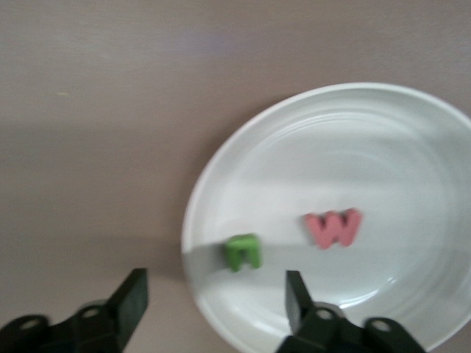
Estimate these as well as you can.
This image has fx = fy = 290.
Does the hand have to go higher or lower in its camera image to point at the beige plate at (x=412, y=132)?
up

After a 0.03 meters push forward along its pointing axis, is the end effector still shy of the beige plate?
no

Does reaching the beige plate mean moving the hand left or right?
right

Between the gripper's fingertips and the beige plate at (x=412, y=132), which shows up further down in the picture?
the gripper's fingertips

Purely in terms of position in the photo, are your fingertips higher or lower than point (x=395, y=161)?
lower

